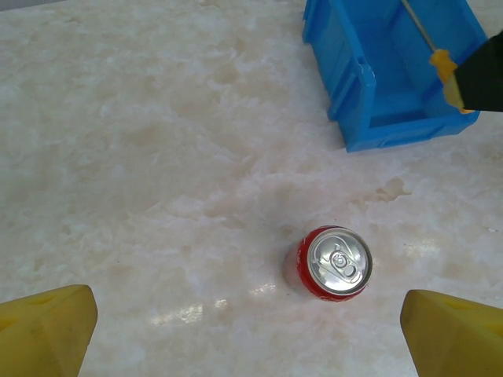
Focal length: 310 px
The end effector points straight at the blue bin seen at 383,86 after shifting 19 cm to the right and 1 cm up.
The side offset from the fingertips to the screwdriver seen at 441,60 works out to 19 cm to the right.
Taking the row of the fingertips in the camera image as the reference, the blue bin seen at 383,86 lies above it.
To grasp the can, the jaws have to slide right.
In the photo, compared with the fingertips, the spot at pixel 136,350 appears lower.
